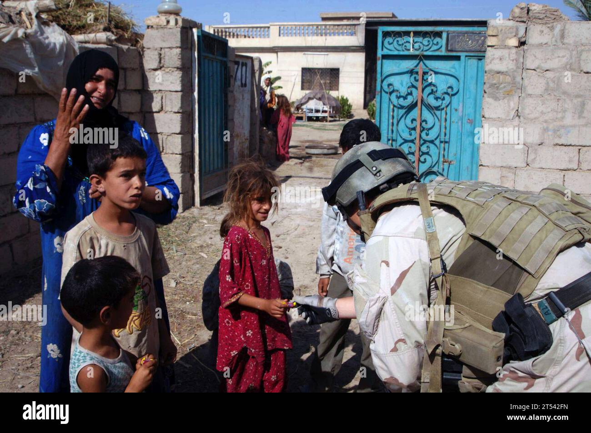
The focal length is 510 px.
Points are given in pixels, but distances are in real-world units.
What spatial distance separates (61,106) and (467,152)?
17.9 ft

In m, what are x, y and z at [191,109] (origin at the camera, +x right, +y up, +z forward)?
(-1.56, 1.61, 7.58)

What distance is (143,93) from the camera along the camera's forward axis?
7.33m

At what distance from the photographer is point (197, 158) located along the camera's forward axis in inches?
303

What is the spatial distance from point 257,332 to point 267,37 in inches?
1101

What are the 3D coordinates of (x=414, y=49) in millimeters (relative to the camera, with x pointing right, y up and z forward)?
(1528, 2143, 6477)

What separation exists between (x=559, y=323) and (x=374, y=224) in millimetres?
671

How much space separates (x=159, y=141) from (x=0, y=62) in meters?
2.73

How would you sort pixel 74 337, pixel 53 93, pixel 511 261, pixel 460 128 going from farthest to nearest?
pixel 460 128
pixel 53 93
pixel 74 337
pixel 511 261

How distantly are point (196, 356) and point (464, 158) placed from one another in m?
4.45

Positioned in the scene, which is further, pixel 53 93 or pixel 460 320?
pixel 53 93

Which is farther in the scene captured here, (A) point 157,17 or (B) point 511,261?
(A) point 157,17

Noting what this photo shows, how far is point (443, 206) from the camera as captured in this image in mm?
1792

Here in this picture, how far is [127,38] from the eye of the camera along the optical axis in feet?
23.5

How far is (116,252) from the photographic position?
2.19 m

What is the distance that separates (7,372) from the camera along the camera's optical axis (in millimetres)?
3568

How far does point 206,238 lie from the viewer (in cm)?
663

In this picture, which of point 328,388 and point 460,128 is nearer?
point 328,388

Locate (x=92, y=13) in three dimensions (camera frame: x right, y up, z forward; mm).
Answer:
(-2673, 2670, 6645)

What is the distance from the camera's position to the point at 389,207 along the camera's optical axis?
180 cm

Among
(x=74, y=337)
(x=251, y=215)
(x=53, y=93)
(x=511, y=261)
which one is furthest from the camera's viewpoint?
(x=53, y=93)

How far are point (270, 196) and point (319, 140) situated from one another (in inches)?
573

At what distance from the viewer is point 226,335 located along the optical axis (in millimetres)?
2760
